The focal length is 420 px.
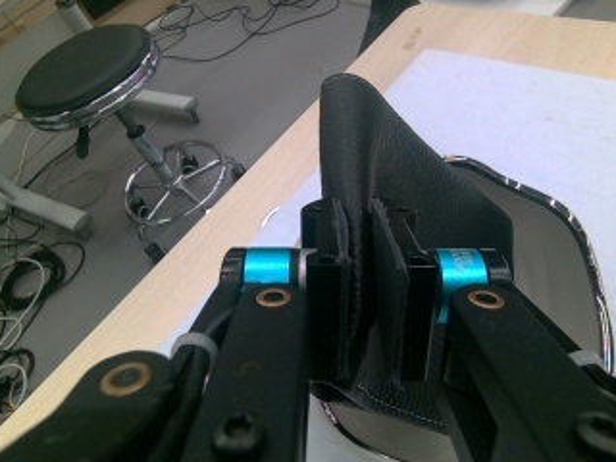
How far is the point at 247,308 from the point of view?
7.1 centimetres

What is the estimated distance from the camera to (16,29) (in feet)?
4.670

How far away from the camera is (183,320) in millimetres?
302

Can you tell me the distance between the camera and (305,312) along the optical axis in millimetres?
71

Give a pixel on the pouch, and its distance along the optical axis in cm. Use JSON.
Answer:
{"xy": [382, 164], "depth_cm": 14.4}

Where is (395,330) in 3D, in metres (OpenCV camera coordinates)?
(0.018, 0.020, 0.085)

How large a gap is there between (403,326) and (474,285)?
0.016 metres

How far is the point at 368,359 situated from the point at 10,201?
5.606 feet

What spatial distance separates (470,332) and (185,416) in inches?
1.72

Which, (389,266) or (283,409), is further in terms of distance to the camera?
(389,266)

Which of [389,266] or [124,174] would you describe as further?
[124,174]

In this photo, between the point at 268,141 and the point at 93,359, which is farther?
the point at 268,141

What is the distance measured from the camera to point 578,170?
11.26 inches

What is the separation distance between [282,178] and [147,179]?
40.85 inches

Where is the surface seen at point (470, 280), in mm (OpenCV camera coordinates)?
(32, 10, 80)

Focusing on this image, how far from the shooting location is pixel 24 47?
57.39 inches

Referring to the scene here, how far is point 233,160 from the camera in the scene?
127.8 centimetres

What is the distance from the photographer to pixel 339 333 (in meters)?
0.086
